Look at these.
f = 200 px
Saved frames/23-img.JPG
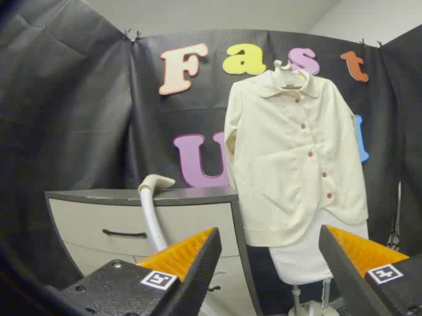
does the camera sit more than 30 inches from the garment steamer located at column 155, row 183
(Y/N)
N.
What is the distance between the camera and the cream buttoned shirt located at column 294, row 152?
Estimated at 20.9 inches.
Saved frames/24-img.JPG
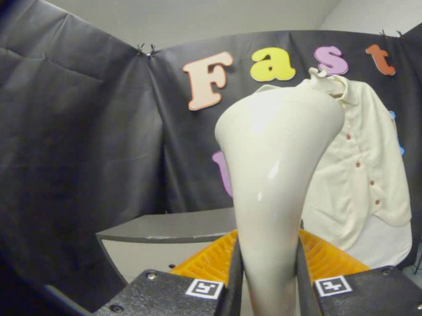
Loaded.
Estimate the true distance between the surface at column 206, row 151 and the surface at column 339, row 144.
~23.0 inches
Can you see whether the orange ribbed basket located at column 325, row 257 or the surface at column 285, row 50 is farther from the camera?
Looks like the surface at column 285, row 50.
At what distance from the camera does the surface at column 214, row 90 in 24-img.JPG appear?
It's roughly 36.0 inches from the lens.
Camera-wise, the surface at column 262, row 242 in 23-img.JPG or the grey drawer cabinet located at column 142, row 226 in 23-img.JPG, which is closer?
The grey drawer cabinet located at column 142, row 226 in 23-img.JPG, it seems.
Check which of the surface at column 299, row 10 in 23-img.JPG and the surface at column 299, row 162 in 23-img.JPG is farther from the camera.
The surface at column 299, row 10 in 23-img.JPG is further.
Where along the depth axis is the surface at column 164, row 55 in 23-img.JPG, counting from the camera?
The camera is 39.5 inches from the surface at column 164, row 55 in 23-img.JPG.
